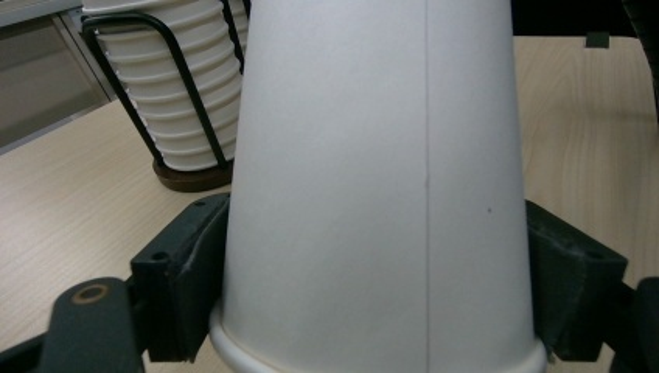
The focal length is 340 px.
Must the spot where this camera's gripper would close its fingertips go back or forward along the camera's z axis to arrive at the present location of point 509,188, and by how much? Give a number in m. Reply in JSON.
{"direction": "back", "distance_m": 0.051}

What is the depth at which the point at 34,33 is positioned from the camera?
49.70 inches

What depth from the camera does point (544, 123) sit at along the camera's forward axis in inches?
10.57

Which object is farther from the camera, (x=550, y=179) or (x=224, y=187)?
(x=224, y=187)

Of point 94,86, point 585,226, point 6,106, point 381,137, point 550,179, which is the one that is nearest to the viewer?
point 381,137

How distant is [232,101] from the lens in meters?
0.26

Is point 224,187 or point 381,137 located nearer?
point 381,137

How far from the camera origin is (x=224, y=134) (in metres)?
0.26

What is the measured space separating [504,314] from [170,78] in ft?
0.77

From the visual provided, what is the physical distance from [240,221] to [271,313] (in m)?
0.02

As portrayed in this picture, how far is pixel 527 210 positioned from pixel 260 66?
0.07 meters

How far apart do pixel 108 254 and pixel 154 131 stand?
0.312ft

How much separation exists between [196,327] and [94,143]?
396mm

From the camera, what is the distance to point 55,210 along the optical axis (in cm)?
28.7

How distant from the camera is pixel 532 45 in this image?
1.278ft

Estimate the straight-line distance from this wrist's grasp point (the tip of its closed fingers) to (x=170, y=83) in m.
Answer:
0.18

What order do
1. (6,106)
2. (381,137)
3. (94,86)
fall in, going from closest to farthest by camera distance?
(381,137) → (6,106) → (94,86)

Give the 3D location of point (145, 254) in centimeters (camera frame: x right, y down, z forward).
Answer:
(-3.6, 1.3, 6.6)

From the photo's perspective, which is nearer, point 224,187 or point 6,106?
point 224,187

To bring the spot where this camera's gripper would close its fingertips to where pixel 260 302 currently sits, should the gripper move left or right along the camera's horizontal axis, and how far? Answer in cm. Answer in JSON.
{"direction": "left", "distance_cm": 2.2}

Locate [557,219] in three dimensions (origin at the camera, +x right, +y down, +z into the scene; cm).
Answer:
(5.2, 0.8, 7.7)

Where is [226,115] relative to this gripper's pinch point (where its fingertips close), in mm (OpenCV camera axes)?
(-88, -62, 143)

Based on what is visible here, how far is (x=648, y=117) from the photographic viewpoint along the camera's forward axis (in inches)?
10.19

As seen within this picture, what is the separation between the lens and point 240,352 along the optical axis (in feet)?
0.21

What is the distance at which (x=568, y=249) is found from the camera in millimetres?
67

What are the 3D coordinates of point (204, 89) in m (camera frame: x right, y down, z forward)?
(-0.088, -0.068, 0.236)

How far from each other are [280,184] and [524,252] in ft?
0.16
